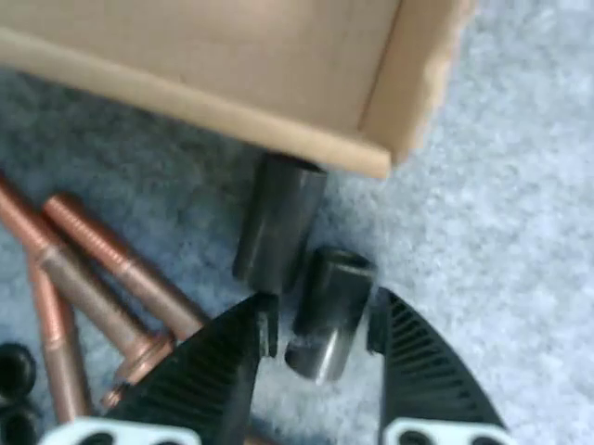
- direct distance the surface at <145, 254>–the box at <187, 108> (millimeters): 72
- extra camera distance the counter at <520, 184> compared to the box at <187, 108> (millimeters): 52
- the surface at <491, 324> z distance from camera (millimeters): 126
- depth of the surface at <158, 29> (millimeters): 109
